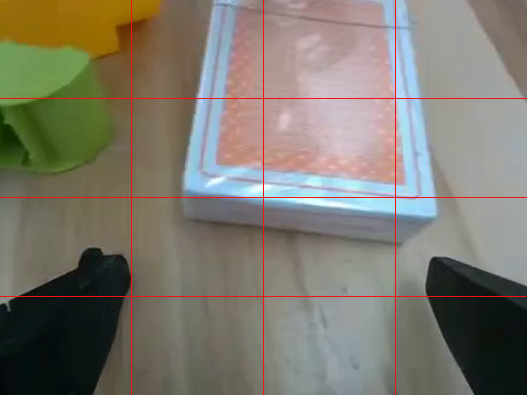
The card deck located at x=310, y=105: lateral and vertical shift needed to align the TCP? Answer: 0.9 cm right and 4.0 cm up should do it.
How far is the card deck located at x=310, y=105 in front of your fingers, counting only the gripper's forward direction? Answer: Close to 2.4 cm.
